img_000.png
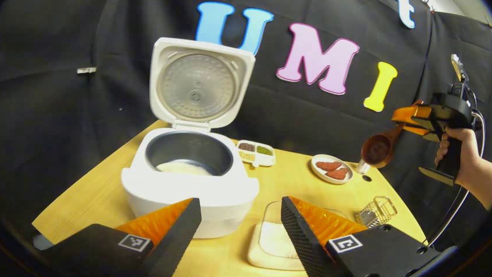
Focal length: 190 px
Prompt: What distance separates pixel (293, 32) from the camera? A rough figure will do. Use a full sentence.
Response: Pixel (293, 32) sits 65 centimeters from the camera.

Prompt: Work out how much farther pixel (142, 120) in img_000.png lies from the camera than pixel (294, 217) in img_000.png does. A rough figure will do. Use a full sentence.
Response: The range offset of pixel (142, 120) in img_000.png beyond pixel (294, 217) in img_000.png is 74 centimeters.

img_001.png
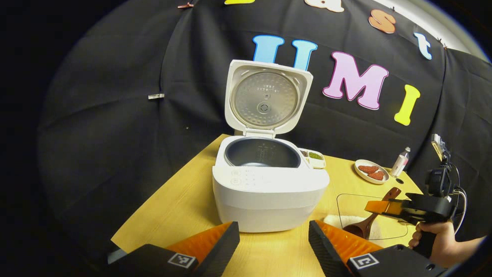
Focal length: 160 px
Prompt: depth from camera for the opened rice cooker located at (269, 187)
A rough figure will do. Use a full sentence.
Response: From the viewpoint of this photo, the opened rice cooker located at (269, 187) is 25 centimeters away.

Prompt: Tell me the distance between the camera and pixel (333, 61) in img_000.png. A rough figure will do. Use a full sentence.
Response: The camera is separated from pixel (333, 61) in img_000.png by 71 centimeters.

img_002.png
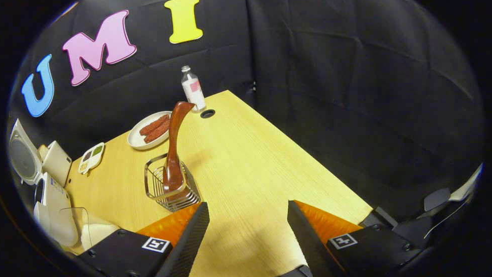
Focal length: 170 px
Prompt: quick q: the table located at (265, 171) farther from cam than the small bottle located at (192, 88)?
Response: no

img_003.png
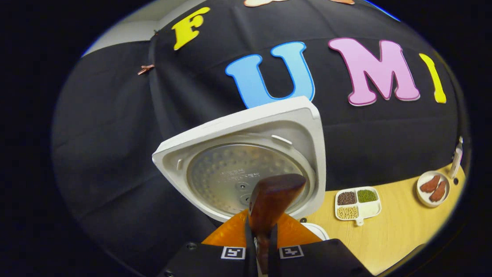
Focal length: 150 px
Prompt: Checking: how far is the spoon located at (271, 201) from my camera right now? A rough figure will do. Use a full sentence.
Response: The distance from the camera to the spoon located at (271, 201) is 8 centimeters.

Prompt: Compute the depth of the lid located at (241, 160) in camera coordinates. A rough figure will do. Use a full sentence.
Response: From the viewpoint of this photo, the lid located at (241, 160) is 17 centimeters away.

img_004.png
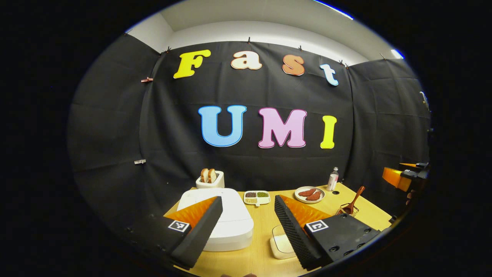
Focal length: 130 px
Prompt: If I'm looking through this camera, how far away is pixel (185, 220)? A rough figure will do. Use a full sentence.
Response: Along the camera's viewing axis, pixel (185, 220) is 7 centimeters out.

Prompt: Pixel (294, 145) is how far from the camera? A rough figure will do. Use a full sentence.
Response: From the lens, pixel (294, 145) is about 82 centimeters away.

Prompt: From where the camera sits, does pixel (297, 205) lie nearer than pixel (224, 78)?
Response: yes

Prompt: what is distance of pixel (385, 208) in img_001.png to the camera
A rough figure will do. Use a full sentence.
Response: From where the picture was taken, pixel (385, 208) in img_001.png is about 20 centimeters away.

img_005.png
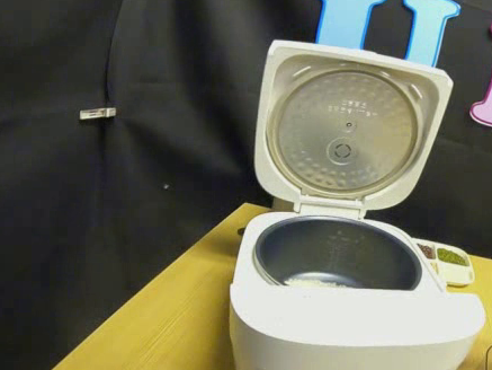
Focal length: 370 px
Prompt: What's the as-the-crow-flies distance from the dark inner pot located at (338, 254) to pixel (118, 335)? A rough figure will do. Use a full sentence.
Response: Going straight from the dark inner pot located at (338, 254) to pixel (118, 335) covers 35 centimeters.

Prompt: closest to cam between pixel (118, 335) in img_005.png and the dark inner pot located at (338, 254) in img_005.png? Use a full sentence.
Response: Comparing how far pixel (118, 335) in img_005.png and the dark inner pot located at (338, 254) in img_005.png are from the camera, the nearer is pixel (118, 335) in img_005.png.

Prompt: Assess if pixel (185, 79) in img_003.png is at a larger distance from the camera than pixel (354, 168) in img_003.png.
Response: yes

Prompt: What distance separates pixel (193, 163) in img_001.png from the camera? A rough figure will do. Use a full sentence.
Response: By my estimate, pixel (193, 163) in img_001.png is 61 centimeters from the camera.

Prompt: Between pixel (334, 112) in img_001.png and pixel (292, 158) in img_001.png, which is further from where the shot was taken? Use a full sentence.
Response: Of pixel (292, 158) in img_001.png and pixel (334, 112) in img_001.png, the camera is farther from pixel (334, 112) in img_001.png.

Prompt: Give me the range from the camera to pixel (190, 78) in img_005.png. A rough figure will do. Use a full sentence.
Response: Pixel (190, 78) in img_005.png is at a depth of 89 centimeters.

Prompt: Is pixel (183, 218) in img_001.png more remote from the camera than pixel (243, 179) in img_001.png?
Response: yes

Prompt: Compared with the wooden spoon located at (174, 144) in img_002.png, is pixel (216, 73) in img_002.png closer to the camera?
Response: no

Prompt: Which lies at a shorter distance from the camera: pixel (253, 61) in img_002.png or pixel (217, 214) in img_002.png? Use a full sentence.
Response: Of pixel (253, 61) in img_002.png and pixel (217, 214) in img_002.png, the shallower in depth is pixel (217, 214) in img_002.png.

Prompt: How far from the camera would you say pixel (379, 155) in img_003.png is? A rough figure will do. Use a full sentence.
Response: The distance from the camera to pixel (379, 155) in img_003.png is 37 centimeters.

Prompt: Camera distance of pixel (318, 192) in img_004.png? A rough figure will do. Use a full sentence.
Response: The distance between the lens and pixel (318, 192) in img_004.png is 64 centimeters.

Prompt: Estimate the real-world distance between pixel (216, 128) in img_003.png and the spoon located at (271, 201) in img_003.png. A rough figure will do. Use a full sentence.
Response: The actual distance between pixel (216, 128) in img_003.png and the spoon located at (271, 201) in img_003.png is close to 10 centimeters.

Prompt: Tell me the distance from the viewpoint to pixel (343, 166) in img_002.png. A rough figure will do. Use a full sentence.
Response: From where the picture was taken, pixel (343, 166) in img_002.png is about 75 centimeters away.

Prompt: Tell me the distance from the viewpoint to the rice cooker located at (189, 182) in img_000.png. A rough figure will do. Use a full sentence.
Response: The rice cooker located at (189, 182) in img_000.png is at a depth of 27 centimeters.

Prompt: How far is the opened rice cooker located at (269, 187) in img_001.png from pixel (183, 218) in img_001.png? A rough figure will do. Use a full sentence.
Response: The vector from the opened rice cooker located at (269, 187) in img_001.png to pixel (183, 218) in img_001.png has a length of 26 centimeters.

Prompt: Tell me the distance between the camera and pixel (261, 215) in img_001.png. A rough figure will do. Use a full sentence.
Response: Looking through the camera, pixel (261, 215) in img_001.png is about 27 centimeters away.

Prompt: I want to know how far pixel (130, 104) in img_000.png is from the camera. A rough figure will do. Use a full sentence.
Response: The distance between the lens and pixel (130, 104) in img_000.png is 80 centimeters.

